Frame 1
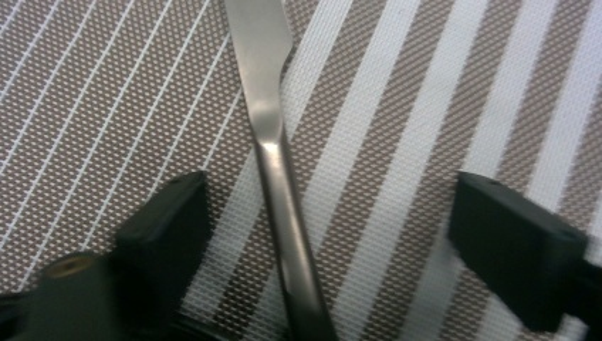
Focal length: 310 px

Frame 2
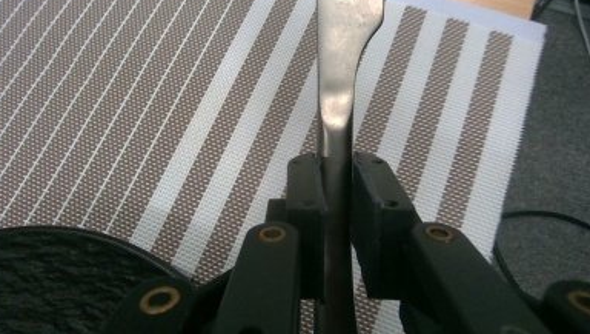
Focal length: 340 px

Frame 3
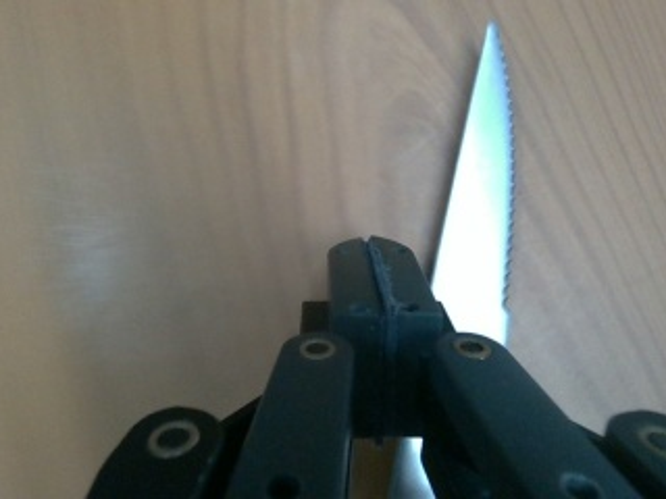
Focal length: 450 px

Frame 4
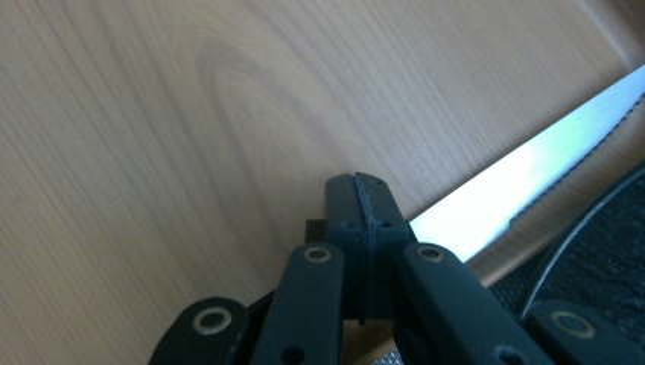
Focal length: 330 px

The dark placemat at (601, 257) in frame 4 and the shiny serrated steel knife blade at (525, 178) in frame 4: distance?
approximately 0.032 meters
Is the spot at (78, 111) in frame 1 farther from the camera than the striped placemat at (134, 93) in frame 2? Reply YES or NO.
NO
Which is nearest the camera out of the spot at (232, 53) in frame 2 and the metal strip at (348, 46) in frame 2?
the metal strip at (348, 46) in frame 2
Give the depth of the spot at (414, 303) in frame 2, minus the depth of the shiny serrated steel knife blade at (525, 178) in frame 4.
-0.037 meters
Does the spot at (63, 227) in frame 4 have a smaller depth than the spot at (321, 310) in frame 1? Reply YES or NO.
NO
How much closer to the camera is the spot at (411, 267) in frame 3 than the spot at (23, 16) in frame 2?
0.102 meters
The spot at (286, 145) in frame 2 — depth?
approximately 0.160 meters
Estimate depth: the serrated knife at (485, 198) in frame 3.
approximately 0.119 meters
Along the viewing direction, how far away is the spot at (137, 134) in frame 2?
approximately 0.166 meters
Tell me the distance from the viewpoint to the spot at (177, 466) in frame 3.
approximately 0.050 meters
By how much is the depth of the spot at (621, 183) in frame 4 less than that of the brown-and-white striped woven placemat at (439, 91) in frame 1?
0.023 meters
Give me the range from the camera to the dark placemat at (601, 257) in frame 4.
approximately 0.083 meters
